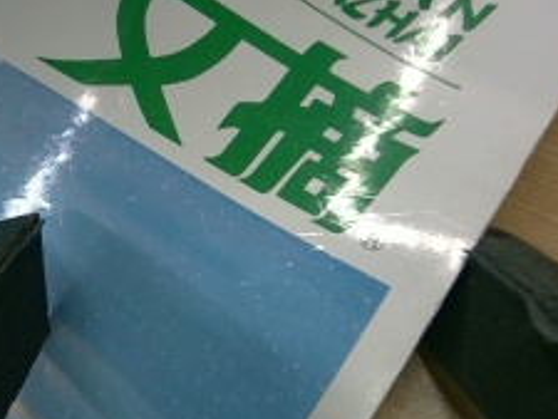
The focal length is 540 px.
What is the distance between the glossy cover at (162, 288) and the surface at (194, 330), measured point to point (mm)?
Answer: 9 mm
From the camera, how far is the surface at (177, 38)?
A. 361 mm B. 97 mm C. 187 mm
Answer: B.
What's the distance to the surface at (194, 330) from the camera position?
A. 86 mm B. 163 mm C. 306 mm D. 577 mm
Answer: A.
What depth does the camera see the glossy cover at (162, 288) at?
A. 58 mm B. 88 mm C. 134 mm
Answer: B.
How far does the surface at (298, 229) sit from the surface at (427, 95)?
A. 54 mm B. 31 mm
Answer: B.
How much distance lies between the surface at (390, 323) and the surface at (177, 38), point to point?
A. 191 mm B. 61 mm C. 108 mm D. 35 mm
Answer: B.
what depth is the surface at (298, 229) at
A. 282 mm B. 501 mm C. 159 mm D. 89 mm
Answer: D.
